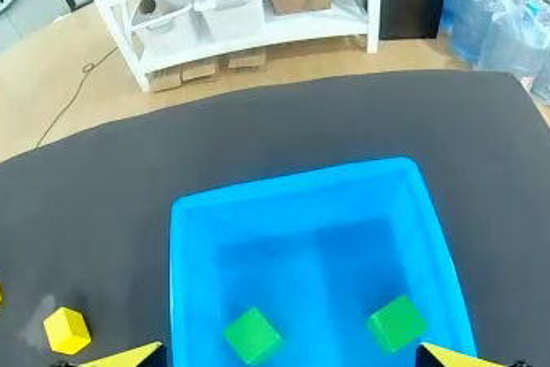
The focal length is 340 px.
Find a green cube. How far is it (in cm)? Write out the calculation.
Location: (251, 333)
Endpoints: (238, 319), (268, 357)
Apparent size = sqrt((268 - 238)^2 + (357 - 319)^2) = 48 px
Real size: about 3.3 cm
Distance from the camera = focal length * real size / apparent size = 340 * 3.3 / 48 = 23.4 cm
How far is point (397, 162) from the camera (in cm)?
21.7
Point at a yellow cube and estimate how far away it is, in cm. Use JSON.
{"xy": [68, 333], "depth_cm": 23.2}
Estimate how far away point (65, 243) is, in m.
0.304
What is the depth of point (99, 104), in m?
1.489
